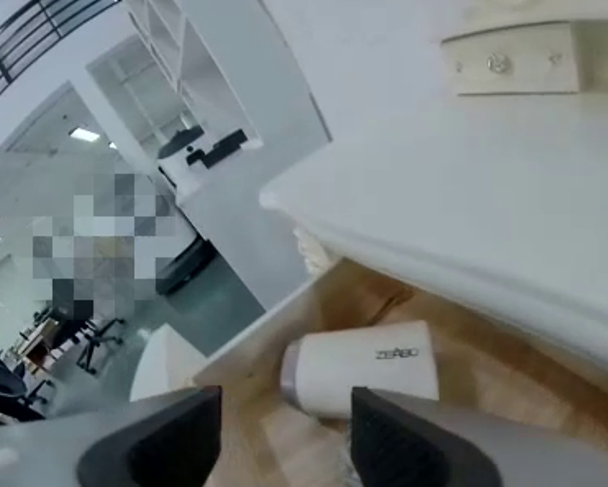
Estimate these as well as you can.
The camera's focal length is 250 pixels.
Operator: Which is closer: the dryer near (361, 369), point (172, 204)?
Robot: Of the dryer near (361, 369) and point (172, 204), the lower depth value goes to the dryer near (361, 369).
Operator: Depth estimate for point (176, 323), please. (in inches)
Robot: The distance from the camera to point (176, 323) is 64.9 in.
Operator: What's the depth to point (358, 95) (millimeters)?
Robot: Point (358, 95) is at a depth of 642 mm.
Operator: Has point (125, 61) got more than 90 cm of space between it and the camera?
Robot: Yes.
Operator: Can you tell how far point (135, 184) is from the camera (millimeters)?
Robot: The range from the camera to point (135, 184) is 1799 mm.
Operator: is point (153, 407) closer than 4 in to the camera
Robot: Yes.
